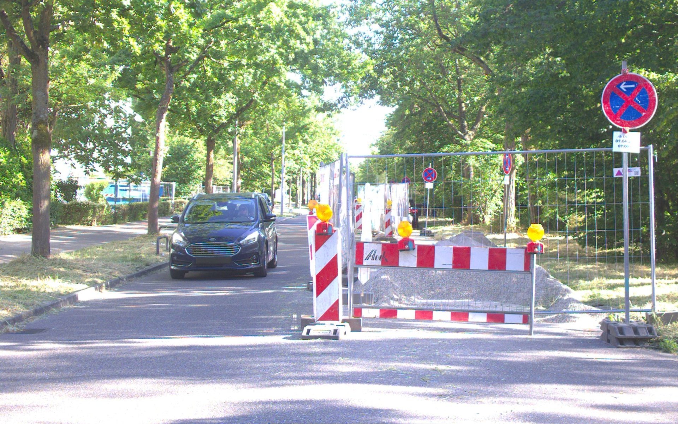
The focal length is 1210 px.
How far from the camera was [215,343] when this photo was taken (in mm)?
12905

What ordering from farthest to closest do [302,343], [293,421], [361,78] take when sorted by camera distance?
[361,78]
[302,343]
[293,421]

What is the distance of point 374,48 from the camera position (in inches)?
2122

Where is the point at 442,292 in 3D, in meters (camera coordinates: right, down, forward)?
(1.61, 1.29, 18.45)

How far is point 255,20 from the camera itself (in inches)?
1393

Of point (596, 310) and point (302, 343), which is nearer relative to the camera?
point (302, 343)

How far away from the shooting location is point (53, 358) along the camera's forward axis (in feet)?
39.2

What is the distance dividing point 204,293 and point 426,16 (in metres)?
28.9

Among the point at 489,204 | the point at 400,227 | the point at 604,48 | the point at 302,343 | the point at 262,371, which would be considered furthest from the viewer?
the point at 489,204

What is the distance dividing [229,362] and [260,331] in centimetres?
274

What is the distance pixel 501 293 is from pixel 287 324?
4.83 m

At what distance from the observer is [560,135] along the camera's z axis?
1119 inches

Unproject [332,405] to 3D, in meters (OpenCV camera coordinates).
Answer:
(-0.03, 1.44, 8.90)

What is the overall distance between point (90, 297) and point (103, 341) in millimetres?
5665

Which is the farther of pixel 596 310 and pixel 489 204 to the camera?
pixel 489 204

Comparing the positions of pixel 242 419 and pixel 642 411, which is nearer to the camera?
pixel 242 419

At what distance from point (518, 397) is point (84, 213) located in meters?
41.6

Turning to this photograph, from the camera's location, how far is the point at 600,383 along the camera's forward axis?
33.5 feet

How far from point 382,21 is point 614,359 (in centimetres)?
4040

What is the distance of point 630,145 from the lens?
82.9ft

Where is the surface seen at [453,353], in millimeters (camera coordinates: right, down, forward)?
(1158, 1434, 11950)

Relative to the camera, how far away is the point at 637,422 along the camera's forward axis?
329 inches

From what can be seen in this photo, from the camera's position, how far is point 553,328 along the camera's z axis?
14.6 m
